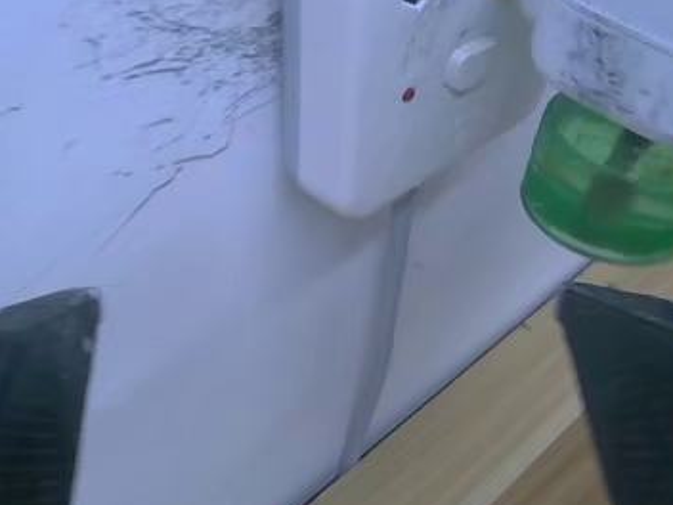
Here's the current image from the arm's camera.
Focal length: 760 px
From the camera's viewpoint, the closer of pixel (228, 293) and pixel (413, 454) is pixel (228, 293).
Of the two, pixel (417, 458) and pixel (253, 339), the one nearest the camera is pixel (253, 339).
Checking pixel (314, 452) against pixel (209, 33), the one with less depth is pixel (209, 33).
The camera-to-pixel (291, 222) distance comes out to 218 mm.
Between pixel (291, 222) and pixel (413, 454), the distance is 187 mm.
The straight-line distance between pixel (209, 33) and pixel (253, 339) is 113 mm.
